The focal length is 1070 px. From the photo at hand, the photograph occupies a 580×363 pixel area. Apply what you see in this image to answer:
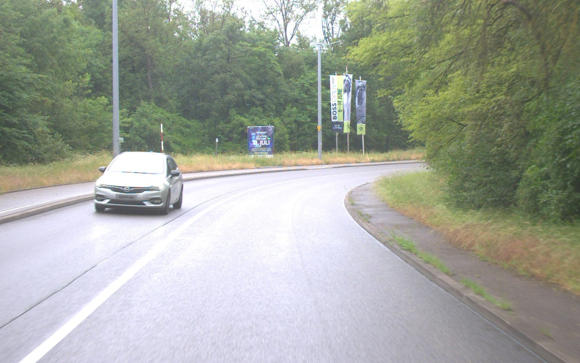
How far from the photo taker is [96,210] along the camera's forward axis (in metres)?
25.4

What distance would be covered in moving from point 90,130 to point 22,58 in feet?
28.6

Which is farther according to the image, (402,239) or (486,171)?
(486,171)

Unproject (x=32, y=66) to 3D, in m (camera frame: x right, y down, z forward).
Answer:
(-10.38, -4.61, 42.89)

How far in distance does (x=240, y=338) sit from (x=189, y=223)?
1367 centimetres

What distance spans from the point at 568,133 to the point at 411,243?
4231 mm

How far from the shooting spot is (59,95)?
51.1 meters

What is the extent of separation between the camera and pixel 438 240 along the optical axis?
64.4ft

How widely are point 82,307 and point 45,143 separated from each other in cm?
3828

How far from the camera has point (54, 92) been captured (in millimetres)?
52022

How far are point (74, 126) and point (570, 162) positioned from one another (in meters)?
34.8

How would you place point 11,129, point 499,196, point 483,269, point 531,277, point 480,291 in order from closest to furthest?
point 480,291, point 531,277, point 483,269, point 499,196, point 11,129

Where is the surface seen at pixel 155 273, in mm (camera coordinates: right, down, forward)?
(-1753, 1180, 13843)

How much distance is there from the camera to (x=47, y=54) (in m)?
52.1

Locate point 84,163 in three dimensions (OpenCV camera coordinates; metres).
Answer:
(-8.30, -0.70, 42.93)

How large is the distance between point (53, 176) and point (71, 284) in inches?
1027

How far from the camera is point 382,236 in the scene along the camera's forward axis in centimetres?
2197

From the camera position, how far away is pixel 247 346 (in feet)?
28.8

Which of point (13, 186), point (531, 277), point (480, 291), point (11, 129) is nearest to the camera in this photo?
point (480, 291)

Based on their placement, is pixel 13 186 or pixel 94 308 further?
pixel 13 186

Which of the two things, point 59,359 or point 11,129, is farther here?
point 11,129

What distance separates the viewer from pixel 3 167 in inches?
1402

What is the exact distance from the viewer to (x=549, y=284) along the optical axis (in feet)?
41.2
